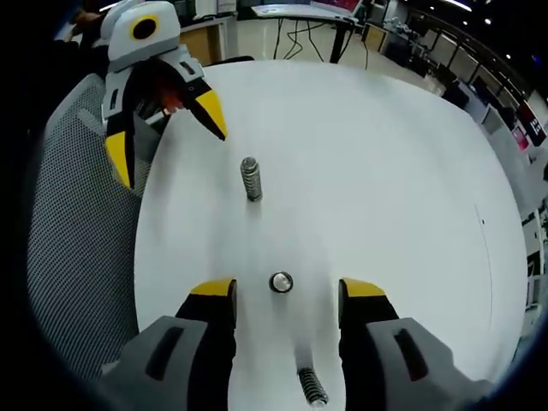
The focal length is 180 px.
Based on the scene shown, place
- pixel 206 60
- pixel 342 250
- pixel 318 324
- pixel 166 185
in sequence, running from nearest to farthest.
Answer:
pixel 318 324
pixel 342 250
pixel 166 185
pixel 206 60

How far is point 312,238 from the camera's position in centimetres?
17.6

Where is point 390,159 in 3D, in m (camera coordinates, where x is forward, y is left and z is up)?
(0.231, -0.167, 0.067)

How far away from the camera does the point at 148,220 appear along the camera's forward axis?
0.177 meters

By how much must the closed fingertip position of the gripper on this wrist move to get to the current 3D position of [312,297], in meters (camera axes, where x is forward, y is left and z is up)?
(0.025, -0.026, -0.025)

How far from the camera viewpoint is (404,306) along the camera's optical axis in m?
0.143

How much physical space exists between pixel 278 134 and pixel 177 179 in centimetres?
14.7

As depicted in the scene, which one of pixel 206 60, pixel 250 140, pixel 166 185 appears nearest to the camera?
pixel 166 185

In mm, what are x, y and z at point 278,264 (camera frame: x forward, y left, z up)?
(164, 1, -56)

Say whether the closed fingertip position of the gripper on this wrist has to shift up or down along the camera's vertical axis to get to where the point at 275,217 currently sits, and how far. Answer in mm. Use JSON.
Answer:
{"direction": "up", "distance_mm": 48}

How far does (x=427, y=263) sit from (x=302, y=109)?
29.4 centimetres

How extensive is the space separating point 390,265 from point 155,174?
31.5 centimetres

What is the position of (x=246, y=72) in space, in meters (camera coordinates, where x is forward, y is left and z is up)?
(0.329, 0.077, 0.300)

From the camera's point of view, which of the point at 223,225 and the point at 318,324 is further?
the point at 223,225

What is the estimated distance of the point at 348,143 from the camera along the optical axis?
238 mm

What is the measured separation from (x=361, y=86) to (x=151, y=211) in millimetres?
474

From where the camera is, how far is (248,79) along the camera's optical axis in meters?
0.312

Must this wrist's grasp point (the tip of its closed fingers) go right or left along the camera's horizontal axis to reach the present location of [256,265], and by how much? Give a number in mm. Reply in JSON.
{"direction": "left", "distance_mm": 26}

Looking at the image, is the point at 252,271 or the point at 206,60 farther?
the point at 206,60

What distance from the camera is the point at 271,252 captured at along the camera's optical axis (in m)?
0.169

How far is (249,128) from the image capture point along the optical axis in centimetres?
24.1

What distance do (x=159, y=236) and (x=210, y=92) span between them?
0.522 feet

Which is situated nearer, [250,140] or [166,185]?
[166,185]

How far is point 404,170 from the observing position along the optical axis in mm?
225

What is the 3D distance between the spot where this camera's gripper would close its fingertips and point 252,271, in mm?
46

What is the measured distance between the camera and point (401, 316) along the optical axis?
13.8 cm

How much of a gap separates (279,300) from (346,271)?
0.071 m
